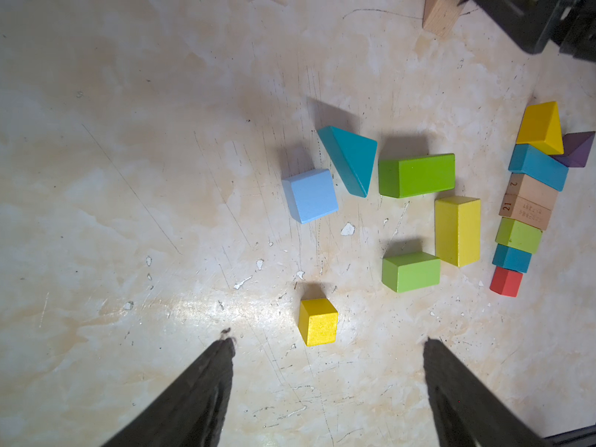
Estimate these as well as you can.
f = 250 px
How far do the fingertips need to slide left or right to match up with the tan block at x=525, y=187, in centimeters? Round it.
right 23 centimeters
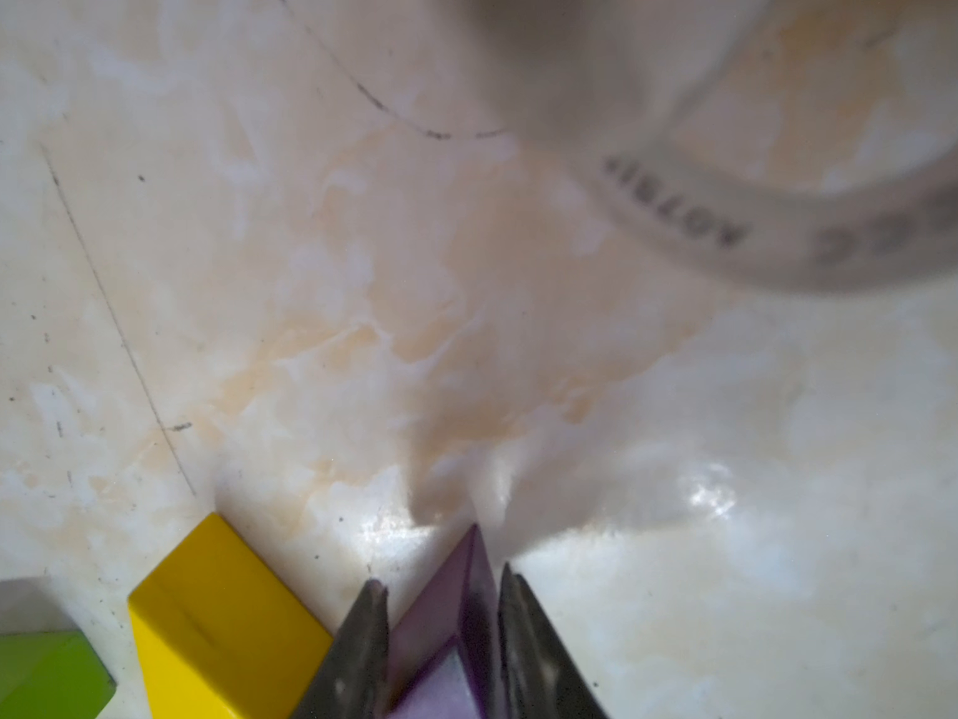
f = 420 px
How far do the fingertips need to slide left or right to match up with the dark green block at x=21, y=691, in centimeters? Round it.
left 14 centimeters
